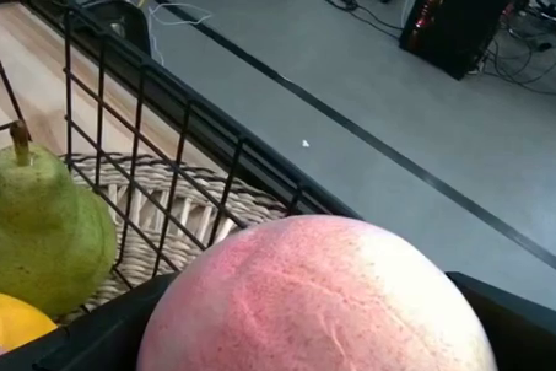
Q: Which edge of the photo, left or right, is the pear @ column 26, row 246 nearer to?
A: left
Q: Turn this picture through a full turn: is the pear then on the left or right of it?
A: left
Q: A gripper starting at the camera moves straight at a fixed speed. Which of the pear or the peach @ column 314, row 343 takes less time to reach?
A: the peach
